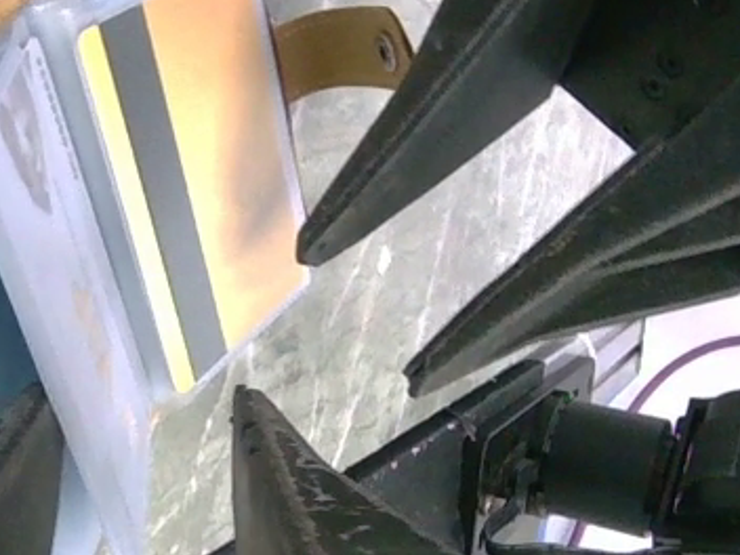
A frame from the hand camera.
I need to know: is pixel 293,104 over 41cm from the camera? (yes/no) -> no
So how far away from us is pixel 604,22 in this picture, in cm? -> Depth: 20.8cm.
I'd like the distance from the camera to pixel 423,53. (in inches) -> Its depth is about 7.0in.
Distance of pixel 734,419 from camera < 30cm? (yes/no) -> no
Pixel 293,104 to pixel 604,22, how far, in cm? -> Just about 8.8cm.
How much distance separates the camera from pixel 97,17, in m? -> Estimated at 0.166m.
